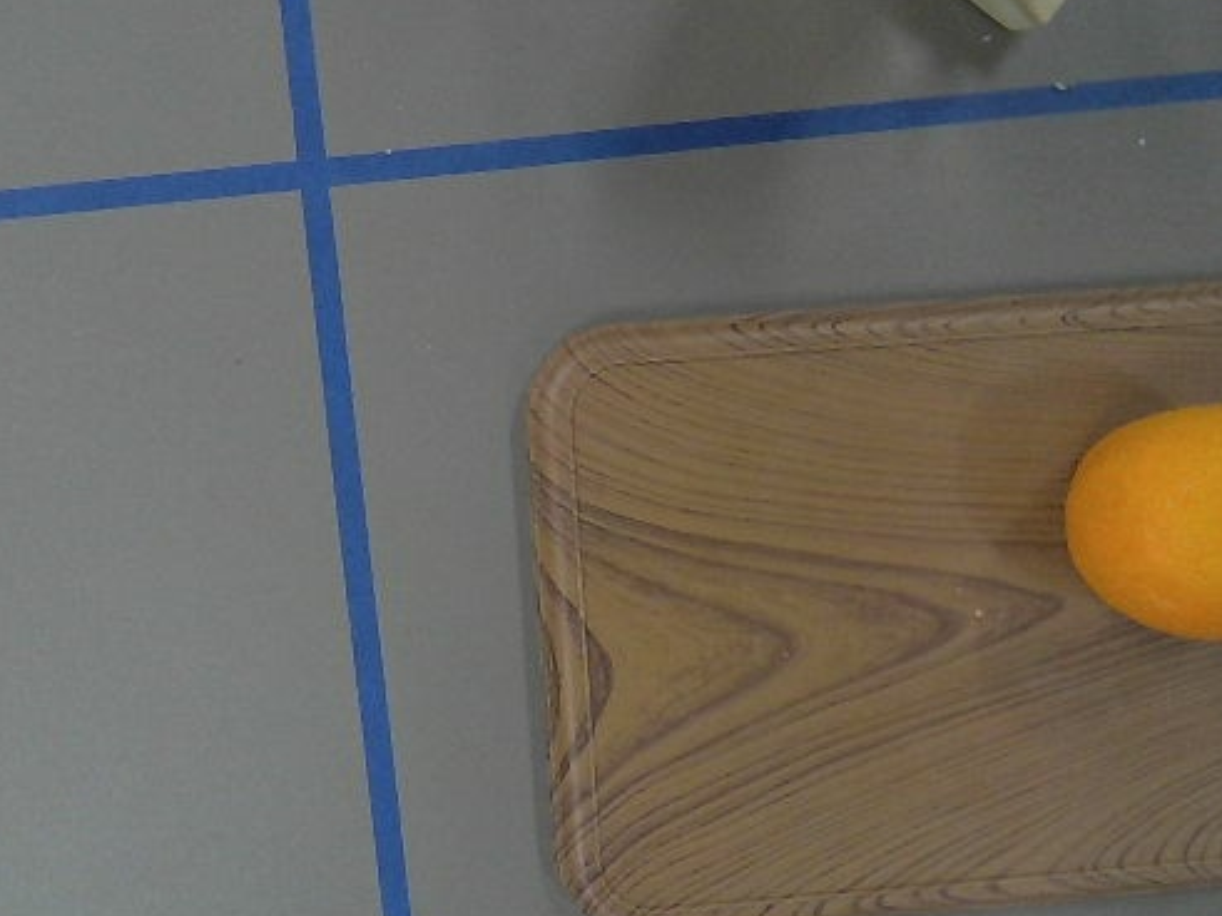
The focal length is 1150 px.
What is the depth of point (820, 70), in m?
0.404
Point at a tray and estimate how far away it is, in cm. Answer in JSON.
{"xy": [844, 693], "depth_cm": 40.5}
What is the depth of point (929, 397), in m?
0.399
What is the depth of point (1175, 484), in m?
0.355
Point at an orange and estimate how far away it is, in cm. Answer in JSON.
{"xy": [1156, 506], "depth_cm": 35.7}
